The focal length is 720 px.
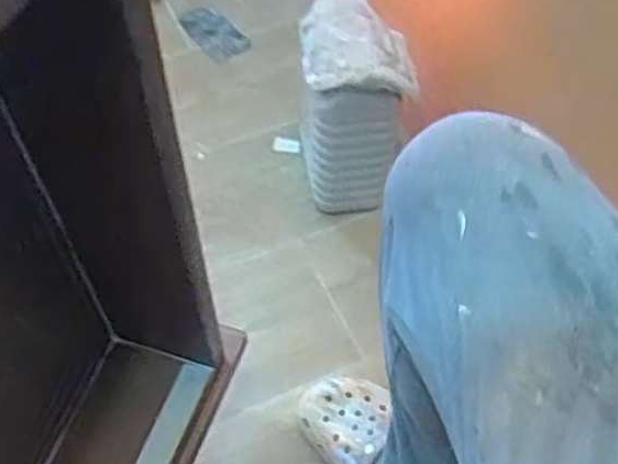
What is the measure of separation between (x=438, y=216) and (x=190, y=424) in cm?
29.9

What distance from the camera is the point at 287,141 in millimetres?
1112

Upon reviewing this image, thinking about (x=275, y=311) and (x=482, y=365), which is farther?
(x=275, y=311)

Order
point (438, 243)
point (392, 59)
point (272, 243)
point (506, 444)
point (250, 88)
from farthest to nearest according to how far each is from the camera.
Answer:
point (250, 88) > point (272, 243) > point (392, 59) > point (438, 243) > point (506, 444)

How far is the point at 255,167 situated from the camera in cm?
109.1

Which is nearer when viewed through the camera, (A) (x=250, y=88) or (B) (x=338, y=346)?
(B) (x=338, y=346)

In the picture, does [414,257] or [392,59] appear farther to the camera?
[392,59]

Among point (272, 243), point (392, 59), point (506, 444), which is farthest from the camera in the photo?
point (272, 243)

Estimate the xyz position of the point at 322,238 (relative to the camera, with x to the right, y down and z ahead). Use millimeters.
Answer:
(21, 10, 1024)

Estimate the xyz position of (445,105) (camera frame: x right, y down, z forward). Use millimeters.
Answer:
(217, -196, 1162)

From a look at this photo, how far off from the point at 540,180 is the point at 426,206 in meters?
0.070

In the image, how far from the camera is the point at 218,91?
116.4cm

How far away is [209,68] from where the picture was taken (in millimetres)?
1184

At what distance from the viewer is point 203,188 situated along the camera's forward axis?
104.9cm

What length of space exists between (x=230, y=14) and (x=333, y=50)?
47.6 centimetres

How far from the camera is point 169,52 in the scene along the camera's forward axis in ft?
3.873

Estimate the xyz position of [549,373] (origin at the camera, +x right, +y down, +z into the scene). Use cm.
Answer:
(14.0, 8.2, 40.6)

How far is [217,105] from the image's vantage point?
45.11 inches

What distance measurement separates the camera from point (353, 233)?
1.026 m

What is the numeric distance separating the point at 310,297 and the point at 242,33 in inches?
19.94

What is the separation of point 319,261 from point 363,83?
0.271 m

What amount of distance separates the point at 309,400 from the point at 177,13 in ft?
2.347

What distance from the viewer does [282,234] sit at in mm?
1021
